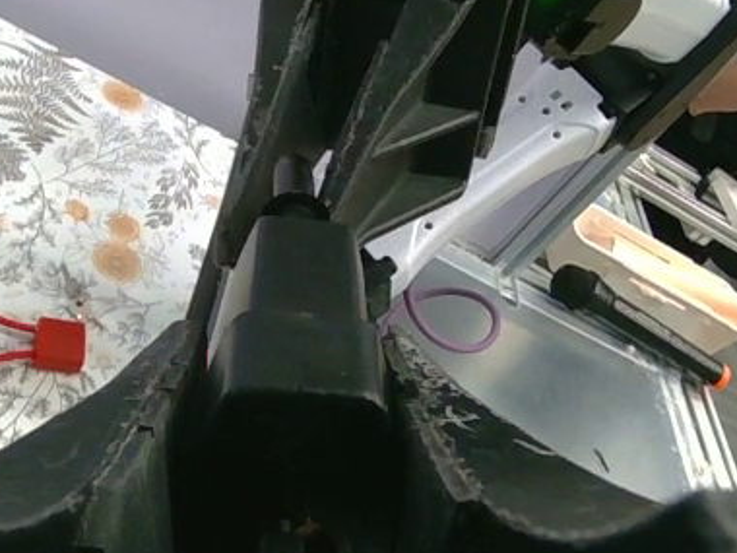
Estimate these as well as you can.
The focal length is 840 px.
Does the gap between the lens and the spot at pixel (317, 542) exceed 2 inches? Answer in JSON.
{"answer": true}
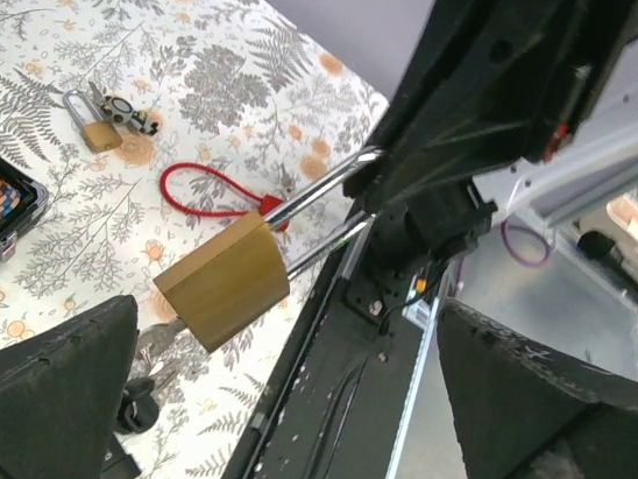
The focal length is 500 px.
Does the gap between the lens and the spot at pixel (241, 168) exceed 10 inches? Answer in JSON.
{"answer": true}
